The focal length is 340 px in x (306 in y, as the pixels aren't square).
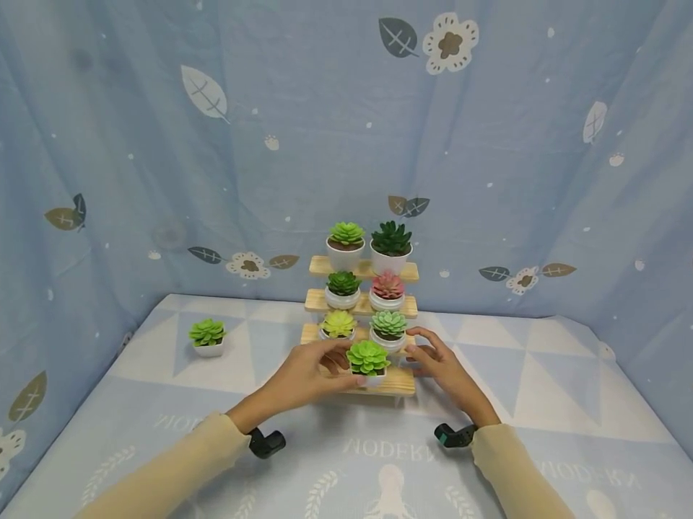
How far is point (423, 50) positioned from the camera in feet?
1.55

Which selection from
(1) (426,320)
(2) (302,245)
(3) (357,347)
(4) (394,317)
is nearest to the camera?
(3) (357,347)

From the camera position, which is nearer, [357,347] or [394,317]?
[357,347]

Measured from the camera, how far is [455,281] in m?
0.76

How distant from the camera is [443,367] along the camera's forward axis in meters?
0.55

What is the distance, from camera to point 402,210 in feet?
2.12

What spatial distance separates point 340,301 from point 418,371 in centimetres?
23.2

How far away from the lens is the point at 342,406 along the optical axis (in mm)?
589

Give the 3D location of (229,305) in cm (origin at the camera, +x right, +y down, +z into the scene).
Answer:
(-27.0, 11.8, 79.2)

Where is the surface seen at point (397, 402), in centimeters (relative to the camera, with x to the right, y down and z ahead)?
(8.9, 27.9, 59.6)

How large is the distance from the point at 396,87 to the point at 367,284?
35.5 cm

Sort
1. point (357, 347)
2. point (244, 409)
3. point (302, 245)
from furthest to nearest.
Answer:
point (302, 245), point (357, 347), point (244, 409)

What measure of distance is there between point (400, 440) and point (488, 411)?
15.1cm

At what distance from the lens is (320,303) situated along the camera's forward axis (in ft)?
2.00

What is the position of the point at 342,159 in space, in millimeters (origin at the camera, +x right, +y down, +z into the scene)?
(-6, -185, 569)

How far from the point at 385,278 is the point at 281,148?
0.949ft

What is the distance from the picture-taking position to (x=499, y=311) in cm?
83.9

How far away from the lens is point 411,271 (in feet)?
2.07

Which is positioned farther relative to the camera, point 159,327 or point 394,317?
point 159,327

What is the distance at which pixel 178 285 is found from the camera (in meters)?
0.80

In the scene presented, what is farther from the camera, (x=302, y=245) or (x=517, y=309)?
(x=517, y=309)

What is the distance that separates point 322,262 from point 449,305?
1.196ft

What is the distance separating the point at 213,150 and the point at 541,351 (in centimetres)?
77.7
